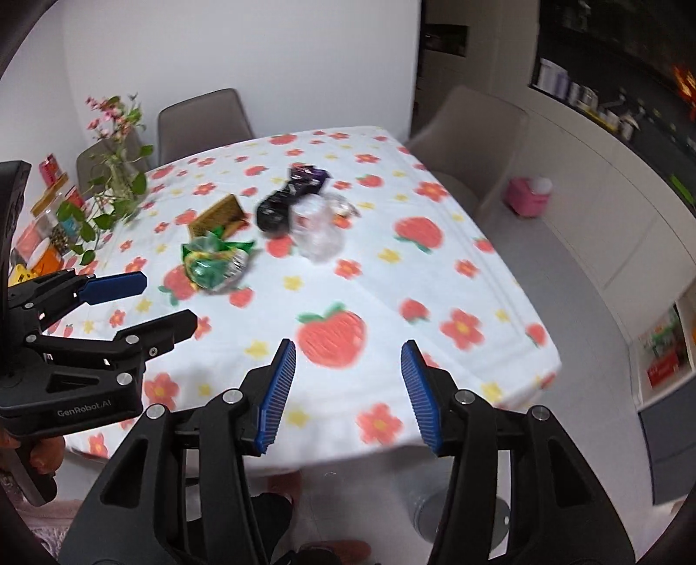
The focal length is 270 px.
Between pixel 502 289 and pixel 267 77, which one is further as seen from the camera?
pixel 267 77

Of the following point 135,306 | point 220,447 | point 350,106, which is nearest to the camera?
point 220,447

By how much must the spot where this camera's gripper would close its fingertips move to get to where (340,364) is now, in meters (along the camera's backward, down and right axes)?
(-0.147, 0.055, -0.008)

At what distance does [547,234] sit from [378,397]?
6.412 ft

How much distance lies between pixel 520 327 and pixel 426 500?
0.790 metres

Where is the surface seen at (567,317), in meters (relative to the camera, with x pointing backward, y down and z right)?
(-1.104, 0.213, 1.226)

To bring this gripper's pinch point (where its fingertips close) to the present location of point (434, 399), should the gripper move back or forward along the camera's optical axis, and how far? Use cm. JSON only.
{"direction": "back", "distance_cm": 5.0}

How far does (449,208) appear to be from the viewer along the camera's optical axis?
45.1 cm

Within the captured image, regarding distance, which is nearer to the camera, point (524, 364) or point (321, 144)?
point (524, 364)

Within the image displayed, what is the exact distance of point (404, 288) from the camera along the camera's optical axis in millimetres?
340

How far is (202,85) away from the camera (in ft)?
2.640

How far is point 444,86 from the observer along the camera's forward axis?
2.234 m

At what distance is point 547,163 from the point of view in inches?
55.43

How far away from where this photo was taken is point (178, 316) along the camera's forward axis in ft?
0.407

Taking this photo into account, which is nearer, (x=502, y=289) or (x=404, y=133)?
(x=502, y=289)

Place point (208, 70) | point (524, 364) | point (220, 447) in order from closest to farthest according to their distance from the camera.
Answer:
point (220, 447), point (524, 364), point (208, 70)

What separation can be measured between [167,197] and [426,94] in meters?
3.232

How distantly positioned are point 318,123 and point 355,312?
3.739 feet

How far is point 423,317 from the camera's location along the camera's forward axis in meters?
0.312

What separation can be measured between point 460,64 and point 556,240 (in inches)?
76.67

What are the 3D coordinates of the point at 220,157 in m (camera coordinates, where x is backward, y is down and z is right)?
(-0.615, -0.330, -0.344)

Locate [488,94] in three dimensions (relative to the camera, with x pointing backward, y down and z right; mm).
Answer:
(-777, -745, 570)

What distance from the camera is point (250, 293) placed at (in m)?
0.335

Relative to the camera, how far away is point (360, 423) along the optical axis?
0.236m

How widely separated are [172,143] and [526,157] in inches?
90.50

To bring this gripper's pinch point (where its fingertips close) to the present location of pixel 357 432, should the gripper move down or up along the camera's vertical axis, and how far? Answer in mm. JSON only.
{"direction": "down", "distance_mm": 112}

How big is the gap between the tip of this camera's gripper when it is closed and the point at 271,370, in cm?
4.6
